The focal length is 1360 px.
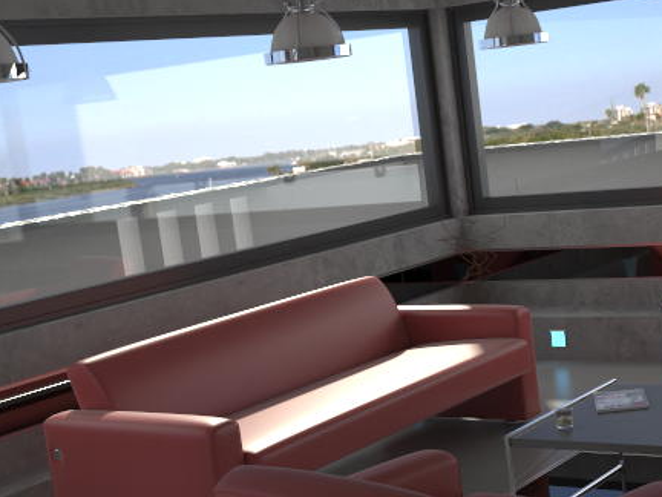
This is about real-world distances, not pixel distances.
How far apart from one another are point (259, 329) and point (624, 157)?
11.2ft

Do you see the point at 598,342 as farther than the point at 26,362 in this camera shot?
Yes

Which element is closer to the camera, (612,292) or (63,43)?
(63,43)

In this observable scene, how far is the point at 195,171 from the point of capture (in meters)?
8.01

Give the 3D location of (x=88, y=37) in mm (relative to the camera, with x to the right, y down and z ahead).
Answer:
(-1259, -1095, 7360)

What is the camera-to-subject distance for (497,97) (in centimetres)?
977

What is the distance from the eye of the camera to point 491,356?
7019 millimetres

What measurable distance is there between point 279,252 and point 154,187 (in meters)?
1.04

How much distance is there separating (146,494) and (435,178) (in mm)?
4621

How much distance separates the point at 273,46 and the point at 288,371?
1.76 meters

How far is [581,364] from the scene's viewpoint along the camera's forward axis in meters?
8.88

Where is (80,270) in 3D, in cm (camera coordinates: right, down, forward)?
(-131, 12, 732)

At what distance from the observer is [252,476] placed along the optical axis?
3.85 metres

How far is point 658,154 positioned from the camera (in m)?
9.05

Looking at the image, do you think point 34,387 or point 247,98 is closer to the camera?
point 34,387

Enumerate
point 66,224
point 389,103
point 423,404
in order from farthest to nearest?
1. point 389,103
2. point 66,224
3. point 423,404

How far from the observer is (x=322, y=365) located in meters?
7.19

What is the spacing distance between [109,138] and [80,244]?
61 centimetres

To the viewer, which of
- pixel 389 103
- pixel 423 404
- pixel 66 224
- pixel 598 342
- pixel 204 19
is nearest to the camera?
pixel 423 404

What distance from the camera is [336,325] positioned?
24.2 ft

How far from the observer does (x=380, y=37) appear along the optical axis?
946 cm

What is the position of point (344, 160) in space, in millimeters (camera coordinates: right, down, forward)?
(92, -580, 9090)

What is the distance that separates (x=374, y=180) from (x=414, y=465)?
499 cm
